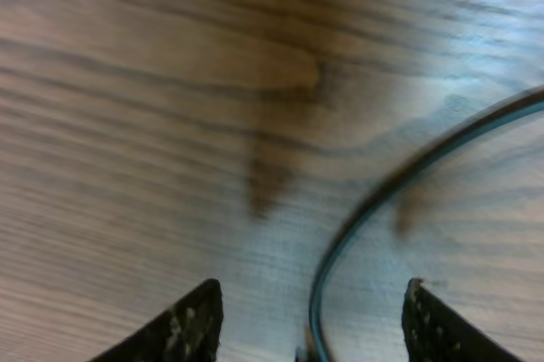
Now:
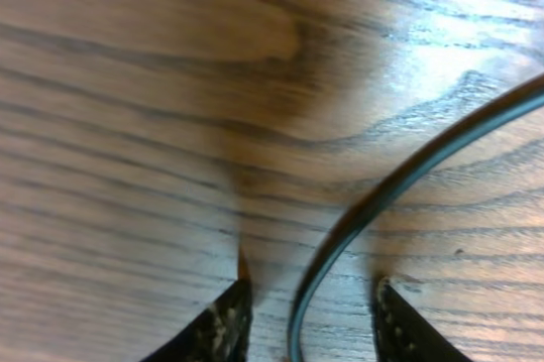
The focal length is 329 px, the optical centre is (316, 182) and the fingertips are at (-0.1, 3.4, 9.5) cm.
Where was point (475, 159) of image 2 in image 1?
[461, 165]
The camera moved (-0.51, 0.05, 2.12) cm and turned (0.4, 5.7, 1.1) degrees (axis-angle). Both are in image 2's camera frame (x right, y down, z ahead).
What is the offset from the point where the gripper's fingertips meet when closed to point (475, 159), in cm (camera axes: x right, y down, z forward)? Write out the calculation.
In image 1: (461, 165)
Lens distortion: small
With the camera's turn undone = (461, 165) rotated by (-0.4, -5.7, -1.1) degrees = (423, 166)
Shift in x = 423 - 475 = -52 px
Pixels from centre = 423 - 316 = 107 px
Depth = (focal length * move right - pixels from centre * move ahead) / shift = (329 * (-0.51) - 107 * 2.12) / (-52) = (-167.79 - 226.84) / (-52) = -394.63 / (-52) = 7.6 cm
Right of the camera = (x - centre x) * depth / focal length = (475 - 316) * 7.6 / 329 = 3.7 cm
Down from the camera = (y - centre y) * depth / focal length = (159 - 182) * 7.6 / 329 = -0.5 cm
From the fingertips = (right, down, depth) - fingertips = (3.7, -0.5, 7.6) - (-0.1, 3.4, 9.5) = (3.8, -3.9, -1.9) cm
Between the fingers? no
